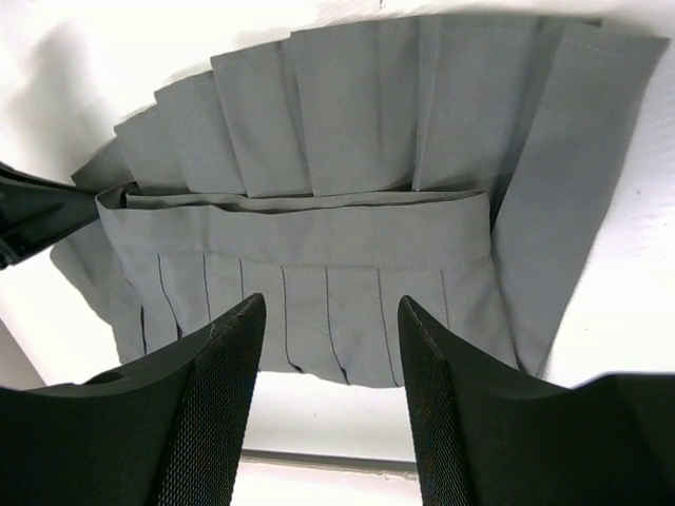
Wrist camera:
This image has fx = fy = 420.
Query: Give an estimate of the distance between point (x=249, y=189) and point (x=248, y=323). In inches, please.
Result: 7.6 in
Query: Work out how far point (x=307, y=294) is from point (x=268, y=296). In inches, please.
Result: 1.4 in
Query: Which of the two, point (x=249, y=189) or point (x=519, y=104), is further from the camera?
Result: Point (x=249, y=189)
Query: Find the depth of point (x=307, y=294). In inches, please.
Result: 12.1 in
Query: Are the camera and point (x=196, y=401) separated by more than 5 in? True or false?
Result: False
